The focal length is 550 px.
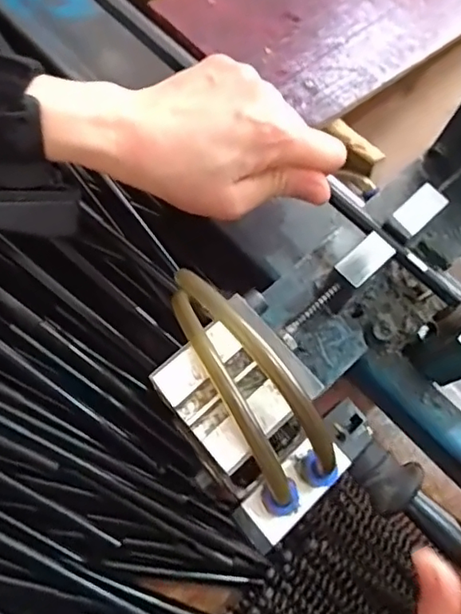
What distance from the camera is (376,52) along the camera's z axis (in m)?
0.406

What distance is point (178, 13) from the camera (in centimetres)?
39.7

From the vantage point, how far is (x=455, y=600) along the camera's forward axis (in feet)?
0.827

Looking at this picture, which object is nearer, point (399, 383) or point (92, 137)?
point (92, 137)

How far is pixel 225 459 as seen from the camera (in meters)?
0.230

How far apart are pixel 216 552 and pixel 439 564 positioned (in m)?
0.130

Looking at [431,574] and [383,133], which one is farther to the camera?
[383,133]

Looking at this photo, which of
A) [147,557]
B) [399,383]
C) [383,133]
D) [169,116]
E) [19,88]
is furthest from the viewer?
[383,133]

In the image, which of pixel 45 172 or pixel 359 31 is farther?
pixel 359 31

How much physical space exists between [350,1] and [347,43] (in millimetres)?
54

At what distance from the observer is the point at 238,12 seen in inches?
16.22

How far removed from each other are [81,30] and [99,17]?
0.017 m

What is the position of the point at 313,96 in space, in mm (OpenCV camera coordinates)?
(59, -151, 379)

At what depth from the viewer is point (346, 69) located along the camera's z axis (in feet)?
1.289

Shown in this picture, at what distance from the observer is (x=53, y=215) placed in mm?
283

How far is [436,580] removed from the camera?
0.258 meters

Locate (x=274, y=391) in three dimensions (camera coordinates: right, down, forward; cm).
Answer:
(1.8, 3.4, 23.8)

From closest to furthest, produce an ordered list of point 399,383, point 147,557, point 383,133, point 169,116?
point 169,116, point 399,383, point 147,557, point 383,133

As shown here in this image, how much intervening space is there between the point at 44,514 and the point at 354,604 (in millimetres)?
187

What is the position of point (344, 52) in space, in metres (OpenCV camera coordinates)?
(0.089, -0.197, 0.405)

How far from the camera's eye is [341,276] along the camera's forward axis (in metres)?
0.268

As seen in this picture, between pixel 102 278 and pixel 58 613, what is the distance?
0.644 ft

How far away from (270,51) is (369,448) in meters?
0.287
